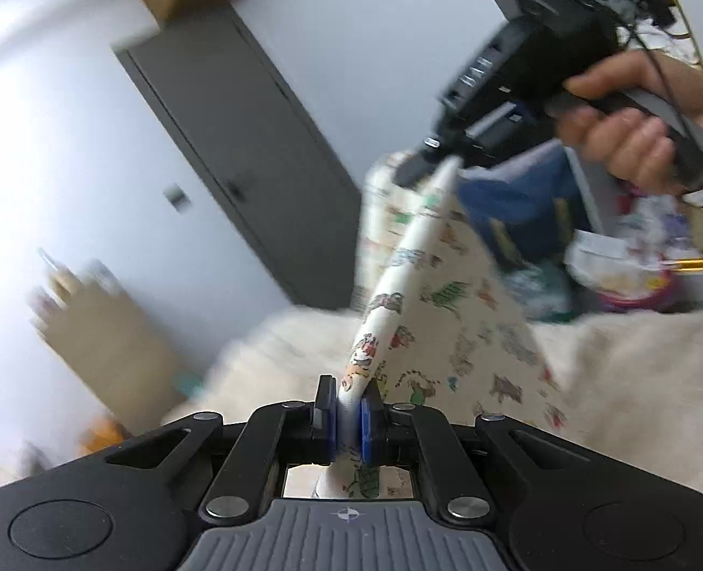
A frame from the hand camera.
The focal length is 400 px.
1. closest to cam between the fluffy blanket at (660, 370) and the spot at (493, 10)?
fluffy blanket at (660, 370)
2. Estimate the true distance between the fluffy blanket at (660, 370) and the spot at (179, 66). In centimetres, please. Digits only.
260.8
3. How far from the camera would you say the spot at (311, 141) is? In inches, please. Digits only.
101.4
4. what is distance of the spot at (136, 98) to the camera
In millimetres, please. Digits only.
1914
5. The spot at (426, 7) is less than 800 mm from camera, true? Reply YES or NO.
NO
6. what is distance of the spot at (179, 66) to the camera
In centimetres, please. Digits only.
205.7
